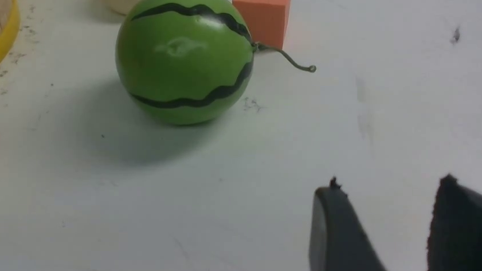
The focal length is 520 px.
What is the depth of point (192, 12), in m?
0.251
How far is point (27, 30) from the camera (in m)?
0.377
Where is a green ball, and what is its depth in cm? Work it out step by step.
Position in the image: (185, 48)
Edges: (129, 93), (239, 15)
Span in the image = √((239 − 129)² + (93 − 15)²) = 135 px
True span ≈ 6.9 cm
Depth = focal length × true span / span in the image = 520 × 6.9 / 135 = 26.6 cm
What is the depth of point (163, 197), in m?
0.263
